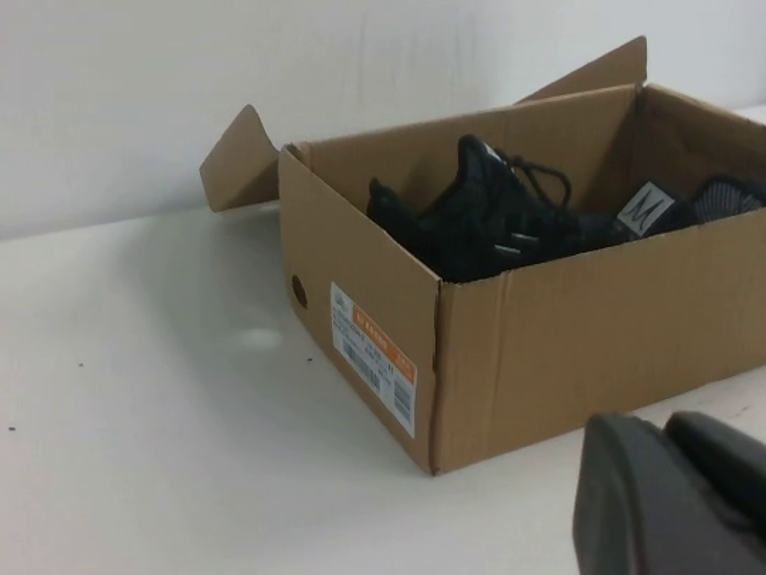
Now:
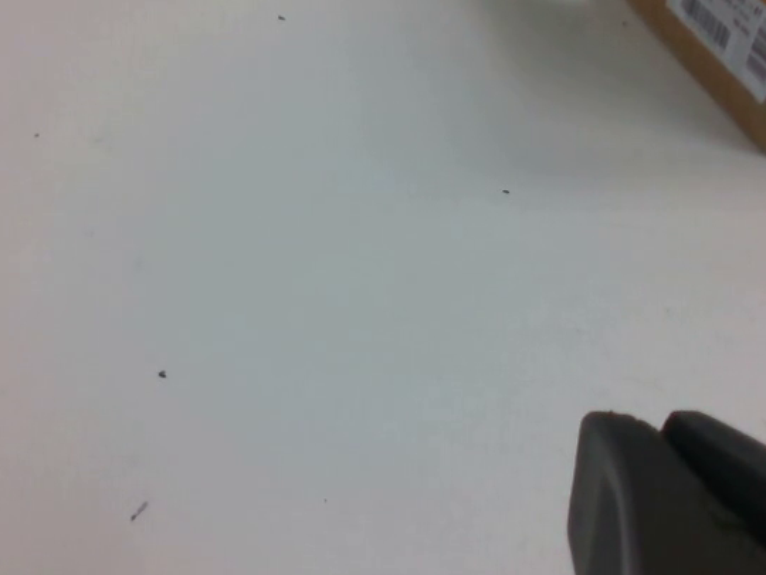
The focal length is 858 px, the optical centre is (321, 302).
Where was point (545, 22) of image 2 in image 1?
[244, 378]
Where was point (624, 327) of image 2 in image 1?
out of view
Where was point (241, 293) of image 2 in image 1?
out of view
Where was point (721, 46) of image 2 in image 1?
[376, 388]
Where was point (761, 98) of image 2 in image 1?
[411, 434]
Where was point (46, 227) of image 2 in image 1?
out of view
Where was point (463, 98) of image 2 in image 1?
[180, 485]
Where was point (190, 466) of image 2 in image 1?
out of view
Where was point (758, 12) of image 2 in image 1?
[390, 368]
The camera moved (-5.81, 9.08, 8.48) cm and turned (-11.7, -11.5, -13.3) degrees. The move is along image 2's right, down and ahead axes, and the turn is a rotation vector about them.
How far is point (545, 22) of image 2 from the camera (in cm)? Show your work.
In image 1: (244, 378)
Lens distortion: small
With the camera's turn undone = (244, 378) rotated by (11.7, 11.5, 13.3) degrees = (421, 203)
Shift in y = 203 − 22 = 181 px
Pixels from centre = 203 − 302 = -99 px
Depth = (focal length × move down − pixels from centre × move ahead) ÷ shift = (858 × 9.08 − (-99) × 8.48) ÷ 181 = (7790.64 − (-839.52)) ÷ 181 = 8630.16 ÷ 181 = 47.7 cm
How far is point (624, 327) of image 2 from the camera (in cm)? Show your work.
In image 1: out of view, so can't triangulate
Depth ≈ 30.5 cm
